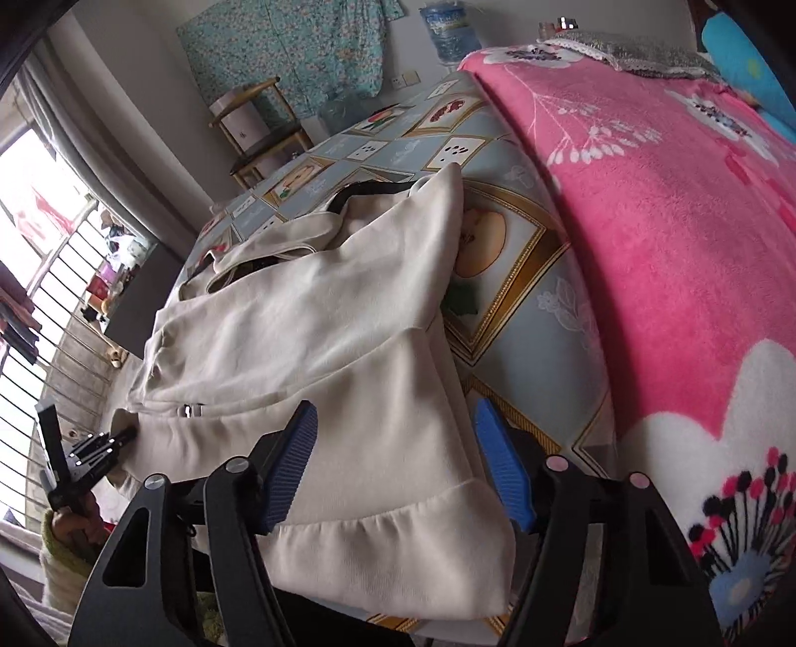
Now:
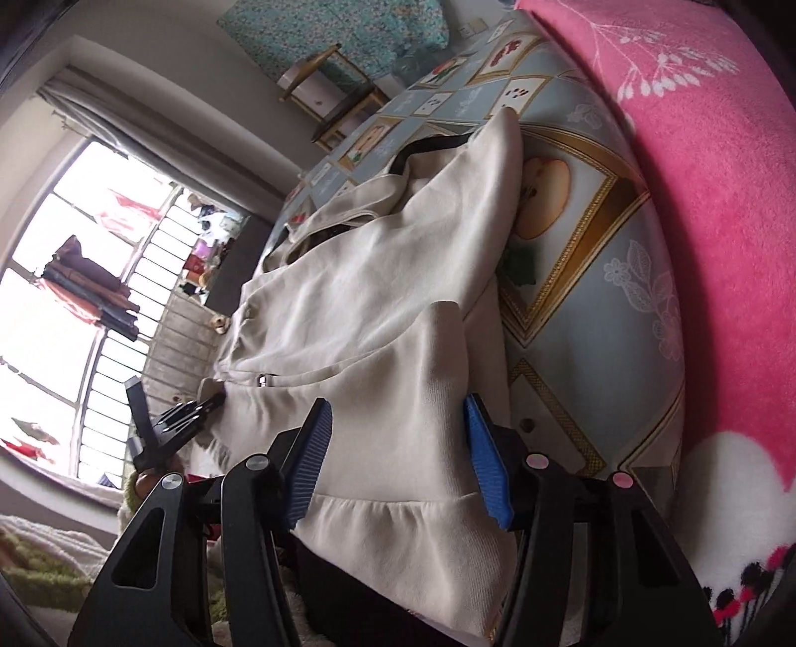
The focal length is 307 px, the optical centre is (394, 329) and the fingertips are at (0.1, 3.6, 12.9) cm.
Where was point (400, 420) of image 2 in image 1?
[370, 437]
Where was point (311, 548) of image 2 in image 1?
[276, 581]
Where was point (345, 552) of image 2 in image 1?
[322, 576]
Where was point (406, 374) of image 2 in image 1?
[371, 393]
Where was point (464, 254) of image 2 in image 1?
[412, 288]
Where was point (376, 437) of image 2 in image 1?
[340, 458]
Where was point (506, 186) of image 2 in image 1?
[451, 231]
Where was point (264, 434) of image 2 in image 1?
[192, 468]
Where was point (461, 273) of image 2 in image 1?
[412, 304]
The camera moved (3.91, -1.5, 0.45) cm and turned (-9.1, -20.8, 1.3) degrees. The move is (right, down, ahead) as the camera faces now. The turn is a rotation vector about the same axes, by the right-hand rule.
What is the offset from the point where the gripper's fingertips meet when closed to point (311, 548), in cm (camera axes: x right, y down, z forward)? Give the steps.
Same point in image 1: (276, 581)
Lens distortion: too large to triangulate
Depth ~ 16.1 cm
Right of the camera ~ -5.5 cm
Down from the camera ~ 14.6 cm
Offset = (right, down, depth) - fingertips = (-5.5, 14.6, 16.1) - (0.1, 3.6, 12.9) = (-5.6, 11.0, 3.2) cm
If I closed now, would that point be between the fingertips? no
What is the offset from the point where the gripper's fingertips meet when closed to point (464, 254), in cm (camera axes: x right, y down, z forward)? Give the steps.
Same point in image 1: (412, 288)
Lens distortion: small
With the camera's turn undone = (412, 288) rotated by (9.1, 20.8, -1.3) degrees = (533, 228)
Disparity in x = 533 - 464 = 69 px
Pixels from centre = 533 - 394 = 139 px
Depth = (focal length * move right - pixels from centre * move ahead) / disparity = (307 * 3.91 - 139 * 0.45) / 69 = (1200.37 - 62.55) / 69 = 1137.82 / 69 = 16.5 cm
Right of the camera ~ 3.9 cm
Down from the camera ~ -4.2 cm
Offset = (right, down, depth) - fingertips = (3.9, -4.2, 16.5) - (0.1, 3.6, 12.9) = (3.8, -7.8, 3.6) cm
If I closed now, would that point be between the fingertips? no
